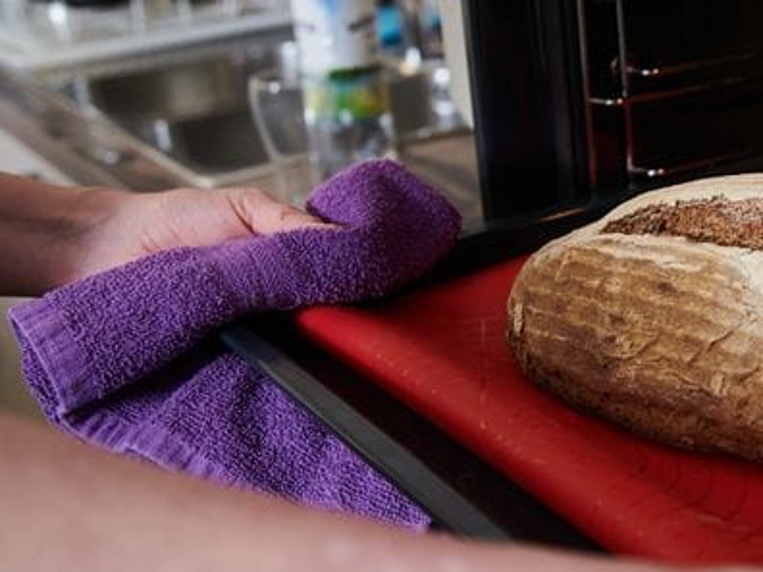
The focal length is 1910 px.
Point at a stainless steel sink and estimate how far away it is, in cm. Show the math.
Position in the image: (220, 114)
Edges: (66, 95), (451, 106)
Apparent size = √((451 − 66)² + (106 − 95)²) = 385 px
Real size ≈ 36.0 cm
Distance = focal length × real size ÷ apparent size = 1910 × 36.0 ÷ 385 = 178.6 cm
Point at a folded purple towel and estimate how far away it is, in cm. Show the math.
Position in the image: (207, 390)
Edges: (52, 420), (457, 232)
Apparent size = √((457 − 52)² + (420 − 232)²) = 447 px
Real size ≈ 20.5 cm
Distance = focal length × real size ÷ apparent size = 1910 × 20.5 ÷ 447 = 87.6 cm
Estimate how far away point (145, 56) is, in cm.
187.5
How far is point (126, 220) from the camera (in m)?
0.978
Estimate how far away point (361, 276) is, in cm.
91.4
